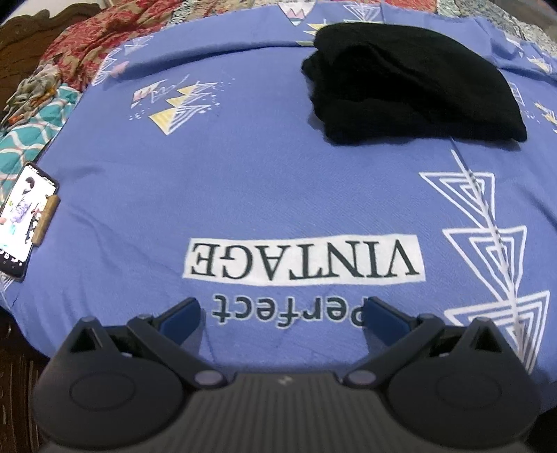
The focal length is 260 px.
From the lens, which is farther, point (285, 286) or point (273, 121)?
point (273, 121)

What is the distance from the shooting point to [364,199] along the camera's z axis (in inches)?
7.27

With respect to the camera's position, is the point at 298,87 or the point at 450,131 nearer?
the point at 450,131

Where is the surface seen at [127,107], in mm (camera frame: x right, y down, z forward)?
(-272, -228, 345)

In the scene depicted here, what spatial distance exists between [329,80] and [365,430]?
0.788ft

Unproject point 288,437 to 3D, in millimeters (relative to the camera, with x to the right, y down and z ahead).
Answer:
(0, 39, 41)

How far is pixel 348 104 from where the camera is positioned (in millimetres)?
202

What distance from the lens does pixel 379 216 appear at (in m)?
0.175

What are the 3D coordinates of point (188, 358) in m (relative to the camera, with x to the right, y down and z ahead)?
(-0.028, 0.035, 0.067)

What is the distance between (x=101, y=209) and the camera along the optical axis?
21.9 centimetres

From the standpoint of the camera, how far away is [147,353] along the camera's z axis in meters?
0.072

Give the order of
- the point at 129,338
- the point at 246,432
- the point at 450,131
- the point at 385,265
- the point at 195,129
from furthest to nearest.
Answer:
the point at 195,129, the point at 450,131, the point at 385,265, the point at 129,338, the point at 246,432

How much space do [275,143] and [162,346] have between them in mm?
201

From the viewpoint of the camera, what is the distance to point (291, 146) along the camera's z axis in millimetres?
224

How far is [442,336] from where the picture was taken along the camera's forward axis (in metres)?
0.079

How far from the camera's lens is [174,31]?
0.433 meters

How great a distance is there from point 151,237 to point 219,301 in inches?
3.30

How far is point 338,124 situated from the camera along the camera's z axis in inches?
8.25

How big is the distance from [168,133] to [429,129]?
27.6 cm

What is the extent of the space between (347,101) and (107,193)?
0.848 ft

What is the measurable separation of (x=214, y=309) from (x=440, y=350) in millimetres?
129

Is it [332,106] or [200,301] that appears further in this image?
[332,106]

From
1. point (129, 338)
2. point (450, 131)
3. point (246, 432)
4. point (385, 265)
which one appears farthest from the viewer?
point (450, 131)
